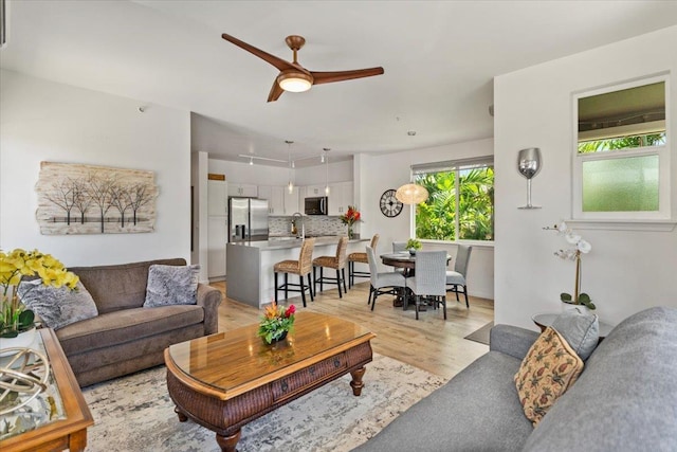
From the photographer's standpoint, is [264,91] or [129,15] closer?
[129,15]

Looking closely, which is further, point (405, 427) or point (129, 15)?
point (129, 15)

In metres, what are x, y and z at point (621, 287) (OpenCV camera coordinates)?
(2.26, 0.49, 2.69)

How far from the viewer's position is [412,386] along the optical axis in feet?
8.62

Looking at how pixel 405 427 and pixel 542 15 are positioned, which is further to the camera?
pixel 542 15

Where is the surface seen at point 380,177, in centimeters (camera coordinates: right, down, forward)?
(90, -105, 725)

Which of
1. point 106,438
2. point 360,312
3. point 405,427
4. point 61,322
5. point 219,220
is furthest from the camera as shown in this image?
point 219,220

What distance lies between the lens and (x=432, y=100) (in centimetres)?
391

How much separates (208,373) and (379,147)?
18.0 ft

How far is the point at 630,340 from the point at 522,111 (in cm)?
253

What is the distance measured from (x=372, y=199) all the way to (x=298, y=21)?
5187 mm

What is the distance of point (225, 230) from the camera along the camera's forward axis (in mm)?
7418

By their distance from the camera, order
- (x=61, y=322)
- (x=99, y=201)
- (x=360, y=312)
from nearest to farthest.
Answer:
1. (x=61, y=322)
2. (x=99, y=201)
3. (x=360, y=312)

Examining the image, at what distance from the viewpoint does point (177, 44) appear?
8.74ft

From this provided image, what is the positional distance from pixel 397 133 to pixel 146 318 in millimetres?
4301

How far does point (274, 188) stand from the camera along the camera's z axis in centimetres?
862

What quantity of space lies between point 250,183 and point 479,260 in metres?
5.45

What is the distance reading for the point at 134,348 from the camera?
9.22ft

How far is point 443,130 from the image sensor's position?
5215 millimetres

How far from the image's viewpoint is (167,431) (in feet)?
6.83

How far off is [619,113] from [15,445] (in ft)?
13.3

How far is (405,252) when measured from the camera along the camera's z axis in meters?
5.50

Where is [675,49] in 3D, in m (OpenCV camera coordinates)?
(2.45, -1.29, 2.45)
